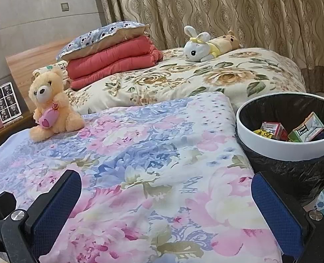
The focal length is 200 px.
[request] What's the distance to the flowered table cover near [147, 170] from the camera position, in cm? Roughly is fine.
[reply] Around 32 cm.
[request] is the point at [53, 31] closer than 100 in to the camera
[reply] Yep.
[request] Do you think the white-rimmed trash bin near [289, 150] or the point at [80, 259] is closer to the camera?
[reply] That's the point at [80, 259].
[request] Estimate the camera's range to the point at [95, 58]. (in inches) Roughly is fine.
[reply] It's 43 in away.
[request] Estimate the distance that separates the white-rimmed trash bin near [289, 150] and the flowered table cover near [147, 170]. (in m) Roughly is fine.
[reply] Close to 0.21 m.
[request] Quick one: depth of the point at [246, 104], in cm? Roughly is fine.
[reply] It's 37 cm away.
